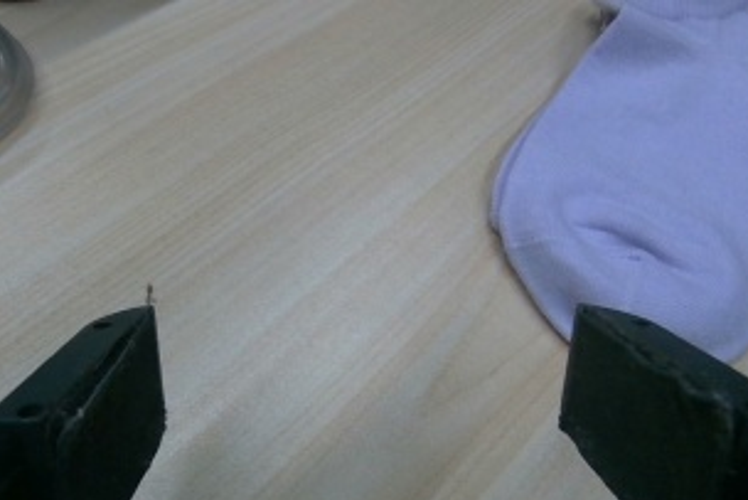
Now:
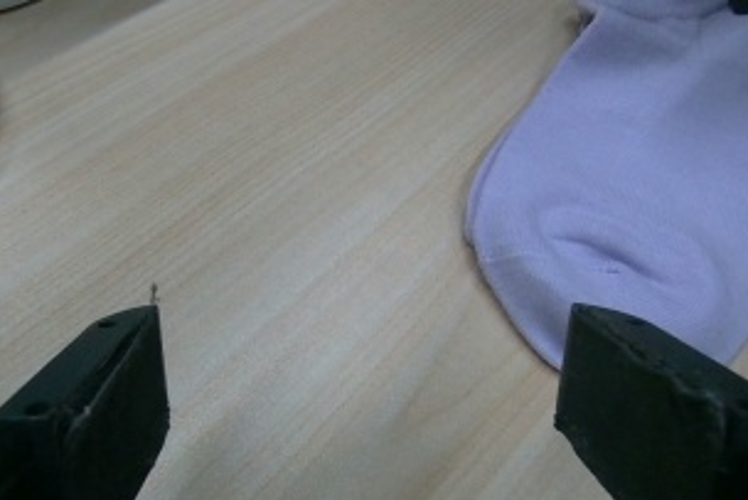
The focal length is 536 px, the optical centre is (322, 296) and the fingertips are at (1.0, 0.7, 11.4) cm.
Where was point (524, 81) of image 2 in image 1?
[548, 76]
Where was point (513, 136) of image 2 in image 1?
[537, 127]
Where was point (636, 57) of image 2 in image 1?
[657, 55]
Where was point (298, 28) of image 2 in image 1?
[327, 19]
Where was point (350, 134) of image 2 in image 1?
[379, 122]
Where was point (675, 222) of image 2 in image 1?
[695, 213]
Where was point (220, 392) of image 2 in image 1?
[236, 381]
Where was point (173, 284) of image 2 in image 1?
[207, 263]
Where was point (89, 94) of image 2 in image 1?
[126, 78]
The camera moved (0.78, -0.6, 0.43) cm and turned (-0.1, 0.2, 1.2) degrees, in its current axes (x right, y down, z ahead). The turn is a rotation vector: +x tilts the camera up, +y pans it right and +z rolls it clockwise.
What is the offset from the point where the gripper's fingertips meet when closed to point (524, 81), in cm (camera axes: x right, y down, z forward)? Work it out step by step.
Same point in image 1: (548, 76)
Lens distortion: small
With the camera's turn undone = (548, 76) rotated by (0.1, -0.2, -1.2) degrees = (541, 71)
Disparity in x = 541 - 524 = 17 px
Pixels from centre = 541 - 322 = 219 px
Depth = (focal length * move right - pixels from centre * move ahead) / disparity = (536 * 0.78 - 219 * 0.43) / 17 = (418.08 - 94.17) / 17 = 323.91 / 17 = 19.1 cm
Right of the camera = (x - centre x) * depth / focal length = (524 - 322) * 19.1 / 536 = 7.2 cm
Down from the camera = (y - centre y) * depth / focal length = (81 - 296) * 19.1 / 536 = -7.7 cm
From the fingertips = (right, down, depth) - fingertips = (7.2, -7.7, 19.1) - (1.0, 0.7, 11.4) = (6.2, -8.4, 7.7) cm
Between the fingers? no
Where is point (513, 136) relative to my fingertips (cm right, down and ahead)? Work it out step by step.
Same point in image 1: (537, 127)
Lens distortion: small, but the parallax is too slight for a reliable depth
Estimated depth: about 17.9 cm
Right of the camera = (x - centre x) * depth / focal length = (513 - 322) * 17.9 / 536 = 6.4 cm
Down from the camera = (y - centre y) * depth / focal length = (136 - 296) * 17.9 / 536 = -5.3 cm
From the fingertips = (right, down, depth) - fingertips = (6.4, -5.3, 17.9) - (1.0, 0.7, 11.4) = (5.4, -6.0, 6.5) cm
Between the fingers? no
